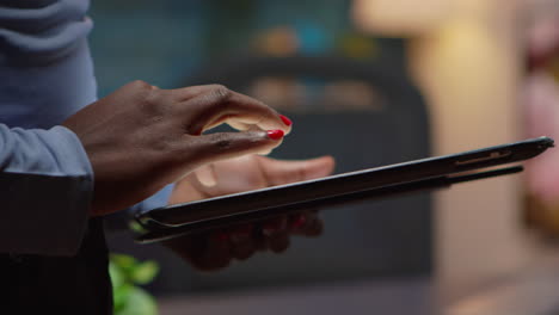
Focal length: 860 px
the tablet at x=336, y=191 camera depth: 49.3 cm
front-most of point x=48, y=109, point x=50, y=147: point x=50, y=147
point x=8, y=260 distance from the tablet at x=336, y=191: 19.8 cm
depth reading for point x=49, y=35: 53.7 cm
